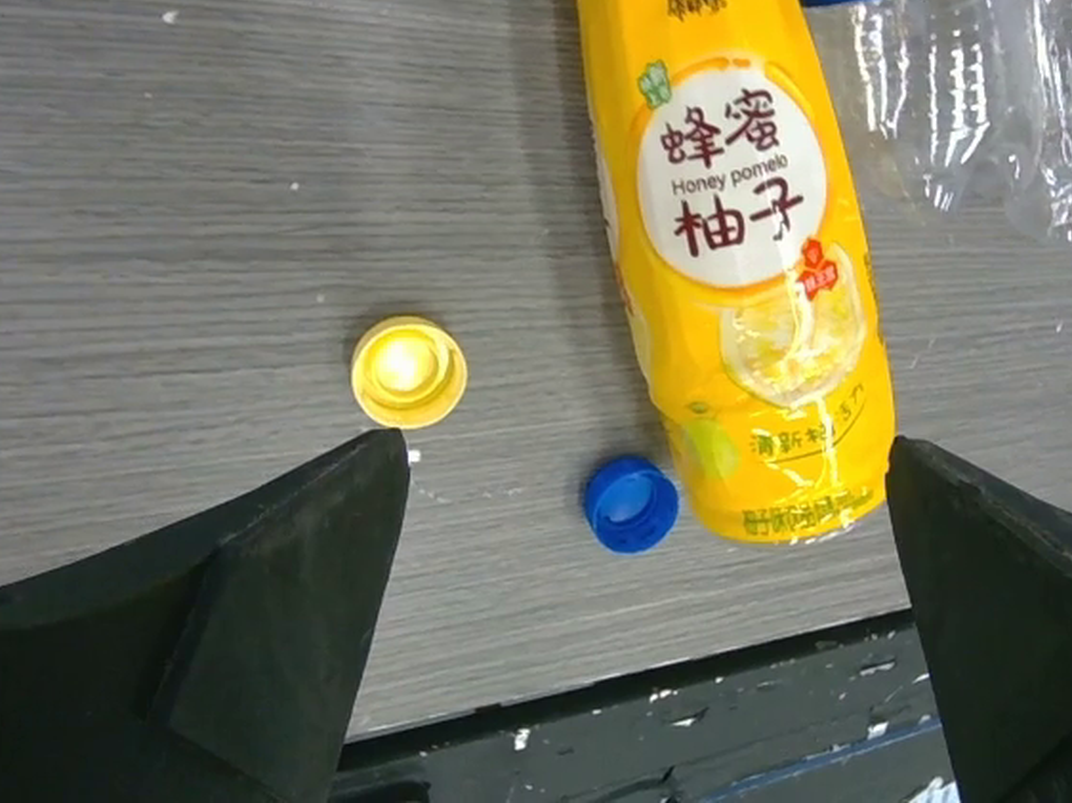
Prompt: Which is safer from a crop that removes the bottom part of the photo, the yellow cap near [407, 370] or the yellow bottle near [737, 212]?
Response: the yellow bottle

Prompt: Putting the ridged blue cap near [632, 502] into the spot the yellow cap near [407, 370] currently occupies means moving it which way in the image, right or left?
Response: left

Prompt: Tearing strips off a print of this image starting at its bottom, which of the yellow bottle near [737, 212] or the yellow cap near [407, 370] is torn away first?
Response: the yellow cap

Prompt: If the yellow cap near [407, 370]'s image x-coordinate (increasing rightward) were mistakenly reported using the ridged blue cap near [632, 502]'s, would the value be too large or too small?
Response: too large

